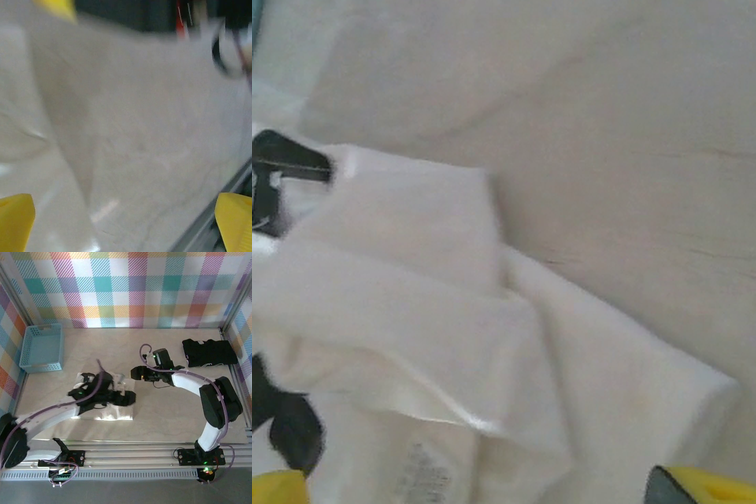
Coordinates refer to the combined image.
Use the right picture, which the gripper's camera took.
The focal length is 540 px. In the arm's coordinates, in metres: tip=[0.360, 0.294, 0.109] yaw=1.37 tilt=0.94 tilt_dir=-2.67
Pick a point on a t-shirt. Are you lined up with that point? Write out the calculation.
T-shirt: pixel (408, 334)
Spot straight below the gripper: (675, 460)
Offset right in the image ≈ -0.066 m
Offset up in the image ≈ 0.041 m
Image right, in the arm's axes = (cos(yaw), sin(yaw)) = (cos(1.37), sin(1.37)) = (0.199, 0.980)
Image up, in the arm's axes = (-sin(yaw), cos(yaw)) = (-0.980, 0.199)
Move = offset right × image right + offset up × image up = -0.066 × (0.199, 0.980) + 0.041 × (-0.980, 0.199) = (-0.053, -0.057) m
Target = tip + move = (0.360, 0.294) + (-0.053, -0.057) = (0.307, 0.237) m
Distance to move = √((-0.053)² + (-0.057)²) = 0.078 m
Lined up (within 0.02 m)? 0.078 ≥ 0.02, so no
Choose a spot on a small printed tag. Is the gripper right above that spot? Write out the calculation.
Small printed tag: pixel (423, 477)
Spot straight below the gripper: (675, 460)
Offset right in the image ≈ -0.087 m
Offset up in the image ≈ -0.009 m
Image right, in the arm's axes = (cos(yaw), sin(yaw)) = (cos(1.37), sin(1.37)) = (0.199, 0.980)
Image up, in the arm's axes = (-sin(yaw), cos(yaw)) = (-0.980, 0.199)
Move = offset right × image right + offset up × image up = -0.087 × (0.199, 0.980) + (-0.009) × (-0.980, 0.199) = (-0.008, -0.087) m
Target = tip + move = (0.360, 0.294) + (-0.008, -0.087) = (0.352, 0.207) m
Distance to move = √((-0.008)² + (-0.087)²) = 0.087 m
Lined up (within 0.02 m)? 0.087 ≥ 0.02, so no
